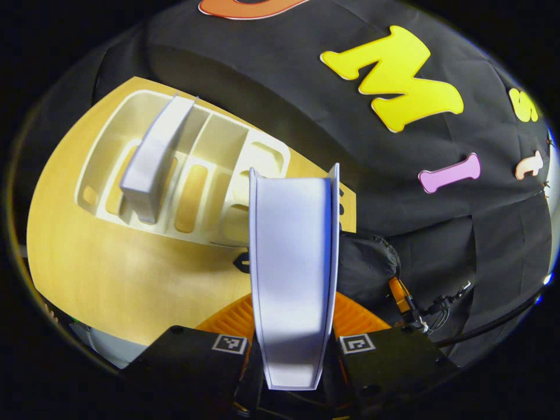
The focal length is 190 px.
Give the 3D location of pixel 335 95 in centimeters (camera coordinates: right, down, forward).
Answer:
(13.4, -32.7, 36.7)

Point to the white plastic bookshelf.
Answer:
(112, 151)

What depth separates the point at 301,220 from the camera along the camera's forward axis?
86 millimetres

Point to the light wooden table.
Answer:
(112,274)

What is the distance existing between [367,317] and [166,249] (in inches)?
14.59

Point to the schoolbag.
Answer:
(366,265)

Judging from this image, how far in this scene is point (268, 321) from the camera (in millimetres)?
83

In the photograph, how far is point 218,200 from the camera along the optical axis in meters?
0.403

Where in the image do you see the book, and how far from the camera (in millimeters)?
(293, 274), 85 millimeters

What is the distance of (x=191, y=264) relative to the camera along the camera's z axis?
0.347m

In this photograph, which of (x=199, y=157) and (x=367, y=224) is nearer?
(x=199, y=157)

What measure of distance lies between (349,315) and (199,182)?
0.405m

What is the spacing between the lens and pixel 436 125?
338mm

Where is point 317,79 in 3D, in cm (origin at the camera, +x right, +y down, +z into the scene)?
(8.1, -34.9, 32.5)

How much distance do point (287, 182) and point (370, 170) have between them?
638mm

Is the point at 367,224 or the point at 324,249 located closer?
the point at 324,249

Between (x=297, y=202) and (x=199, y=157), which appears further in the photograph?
(x=199, y=157)

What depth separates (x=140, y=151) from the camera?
0.151 metres

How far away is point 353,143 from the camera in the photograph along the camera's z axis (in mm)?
525

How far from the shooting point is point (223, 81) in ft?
1.154

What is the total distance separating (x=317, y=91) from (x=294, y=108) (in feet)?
0.284
